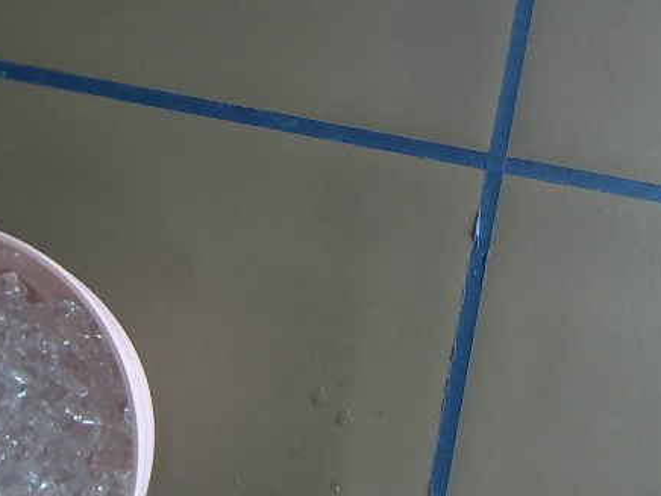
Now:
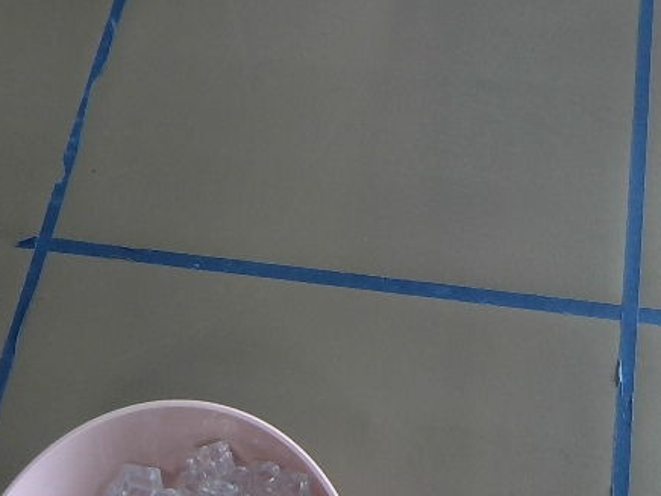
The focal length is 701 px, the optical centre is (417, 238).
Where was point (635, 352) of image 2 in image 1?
[497, 205]
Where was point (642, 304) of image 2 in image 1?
[510, 153]
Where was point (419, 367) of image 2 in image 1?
[255, 207]
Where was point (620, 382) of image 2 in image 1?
[477, 237]
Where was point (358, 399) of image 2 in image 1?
[184, 238]
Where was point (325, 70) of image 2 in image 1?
out of view
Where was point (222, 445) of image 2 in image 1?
[9, 277]
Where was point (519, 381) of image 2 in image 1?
[366, 229]
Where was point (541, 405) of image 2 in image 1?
[388, 256]
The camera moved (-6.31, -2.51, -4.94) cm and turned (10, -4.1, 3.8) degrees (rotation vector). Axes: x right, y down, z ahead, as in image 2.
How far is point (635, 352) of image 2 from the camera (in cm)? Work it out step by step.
Same point in image 1: (497, 205)
Lens distortion: small
With the camera's turn undone = (497, 205) rotated by (-10, 4.1, -3.8) degrees = (551, 321)
Disparity in x = 551 − 635 = -84 px
Pixels from centre = 551 − 417 = 134 px
Depth = (focal length × move right − pixels from centre × move ahead) / disparity = (701 × (-6.31) − 134 × (-4.94)) / (-84) = (-4423.31 − (-661.96)) / (-84) = -3761.35 / (-84) = 44.8 cm
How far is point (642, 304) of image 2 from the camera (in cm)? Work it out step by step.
Same point in image 1: (510, 153)
Lens distortion: small
With the camera's turn undone = (510, 153) rotated by (-10, 4.1, -3.8) degrees = (559, 268)
Disparity in x = 559 − 642 = -83 px
Pixels from centre = 559 − 417 = 142 px
Depth = (focal length × move right − pixels from centre × move ahead) / disparity = (701 × (-6.31) − 142 × (-4.94)) / (-83) = (-4423.31 − (-701.48)) / (-83) = -3721.83 / (-83) = 44.8 cm
